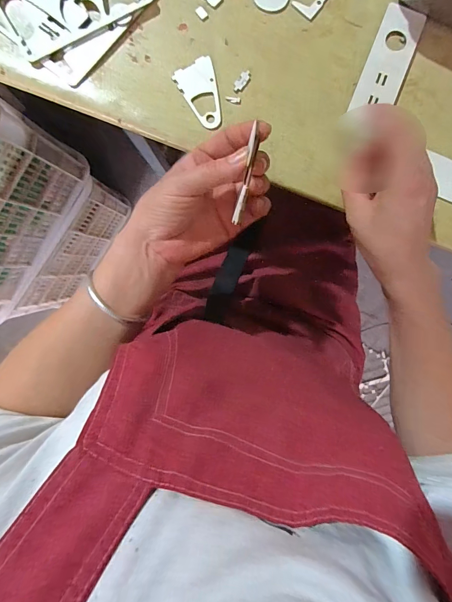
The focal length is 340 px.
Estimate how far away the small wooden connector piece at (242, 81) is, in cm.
35.8
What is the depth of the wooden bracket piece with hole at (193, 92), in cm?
35.5
